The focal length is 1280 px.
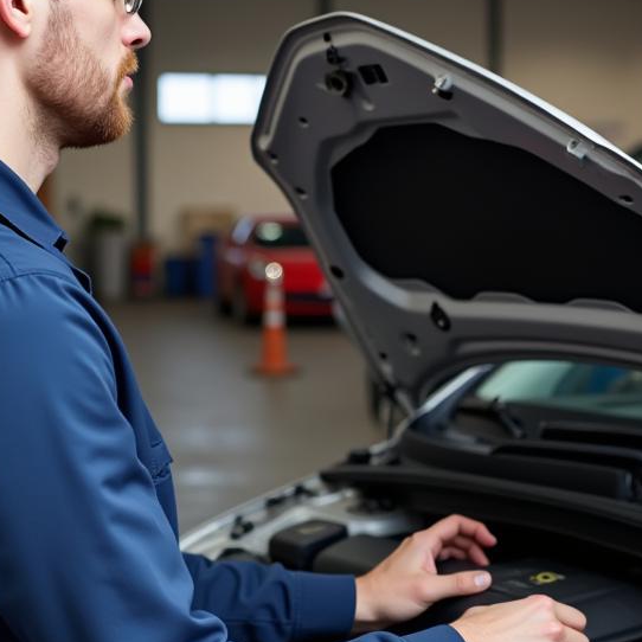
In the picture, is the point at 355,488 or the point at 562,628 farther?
the point at 355,488

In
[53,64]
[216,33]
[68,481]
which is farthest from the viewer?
[216,33]

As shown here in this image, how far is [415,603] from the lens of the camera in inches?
69.6

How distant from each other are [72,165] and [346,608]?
1893 centimetres

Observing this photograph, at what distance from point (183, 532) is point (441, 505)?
3065 millimetres

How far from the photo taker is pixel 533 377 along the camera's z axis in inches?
111

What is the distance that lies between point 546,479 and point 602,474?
0.34 ft

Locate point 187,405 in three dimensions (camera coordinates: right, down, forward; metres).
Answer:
(-0.91, 0.58, 8.74)

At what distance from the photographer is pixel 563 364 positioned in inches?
114

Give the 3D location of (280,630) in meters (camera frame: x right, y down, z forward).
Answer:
(-0.05, 0.41, 1.70)

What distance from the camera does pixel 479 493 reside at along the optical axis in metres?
2.09

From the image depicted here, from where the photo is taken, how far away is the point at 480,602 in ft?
5.77

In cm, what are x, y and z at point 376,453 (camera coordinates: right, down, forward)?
(11, 26, 254)

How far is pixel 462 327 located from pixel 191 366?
8758 mm

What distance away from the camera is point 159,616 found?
3.62 feet

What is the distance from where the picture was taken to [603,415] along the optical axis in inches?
95.4

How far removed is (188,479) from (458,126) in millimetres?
4709

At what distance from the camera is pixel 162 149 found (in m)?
20.4

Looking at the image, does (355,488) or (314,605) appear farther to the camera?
(355,488)

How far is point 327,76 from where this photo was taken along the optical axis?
1977 mm

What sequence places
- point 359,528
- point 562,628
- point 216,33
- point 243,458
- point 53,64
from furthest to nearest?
point 216,33
point 243,458
point 359,528
point 562,628
point 53,64

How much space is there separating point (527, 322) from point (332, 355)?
9.29 metres

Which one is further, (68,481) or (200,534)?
(200,534)
